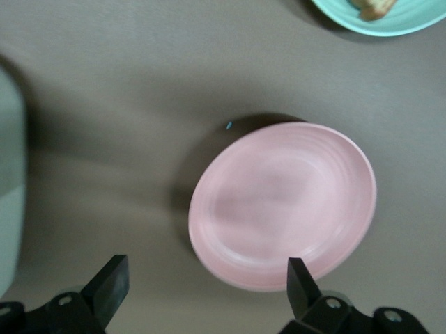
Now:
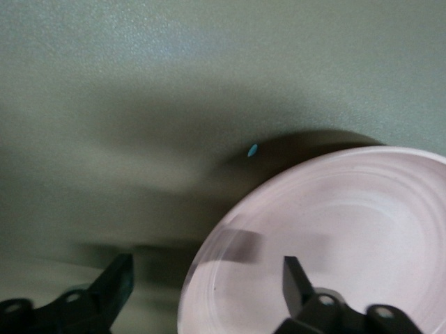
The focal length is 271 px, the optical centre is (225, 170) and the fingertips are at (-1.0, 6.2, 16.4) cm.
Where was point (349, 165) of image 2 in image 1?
[284, 133]
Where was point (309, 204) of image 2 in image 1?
[262, 157]
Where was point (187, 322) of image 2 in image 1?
[194, 230]
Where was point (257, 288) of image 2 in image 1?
[234, 209]
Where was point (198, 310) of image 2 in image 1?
[200, 222]
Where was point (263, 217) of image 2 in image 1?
[234, 165]
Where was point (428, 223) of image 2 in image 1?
[336, 168]
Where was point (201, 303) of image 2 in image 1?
[201, 216]
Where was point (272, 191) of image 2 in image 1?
[238, 148]
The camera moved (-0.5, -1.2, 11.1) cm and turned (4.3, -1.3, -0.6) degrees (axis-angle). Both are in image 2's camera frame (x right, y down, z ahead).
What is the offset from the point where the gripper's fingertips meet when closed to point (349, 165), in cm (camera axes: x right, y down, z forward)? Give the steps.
Match in image 1: (284, 133)
Lens distortion: small
With the camera's turn undone = (284, 133) rotated by (-4.3, 1.3, 0.6) degrees = (290, 154)
Parallax in x = 290 - 349 = -59 px
Pixels from centre = 290 - 225 = 65 px
Depth = (focal length * move right - pixels from centre * move ahead) / parallax = (271 * (-0.5) - 65 * 11.1) / (-59) = (-135.5 - 721.5) / (-59) = -857 / (-59) = 14.5 cm
Right of the camera = (x - centre x) * depth / focal length = (349 - 225) * 14.5 / 271 = 6.6 cm
Down from the camera = (y - centre y) * depth / focal length = (165 - 170) * 14.5 / 271 = -0.3 cm
From the fingertips = (right, down, depth) - fingertips = (6.6, -0.3, 14.5) - (-1.0, 6.2, 16.4) = (7.6, -6.5, -1.9) cm
Would closing now pinch that exact spot? no
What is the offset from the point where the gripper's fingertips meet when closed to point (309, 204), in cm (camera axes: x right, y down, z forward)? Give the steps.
Match in image 1: (262, 157)
Lens distortion: small
With the camera's turn undone = (262, 157) rotated by (-4.3, 1.3, 0.6) degrees = (268, 178)
Parallax in x = 268 - 309 = -41 px
Pixels from centre = 268 - 225 = 43 px
Depth = (focal length * move right - pixels from centre * move ahead) / parallax = (271 * (-0.5) - 43 * 11.1) / (-41) = (-135.5 - 477.3) / (-41) = -612.8 / (-41) = 14.9 cm
Right of the camera = (x - centre x) * depth / focal length = (309 - 225) * 14.9 / 271 = 4.6 cm
Down from the camera = (y - centre y) * depth / focal length = (204 - 170) * 14.9 / 271 = 1.9 cm
From the fingertips = (right, down, depth) - fingertips = (4.6, 1.9, 14.9) - (-1.0, 6.2, 16.4) = (5.6, -4.3, -1.5) cm
Would closing now pinch that exact spot? no
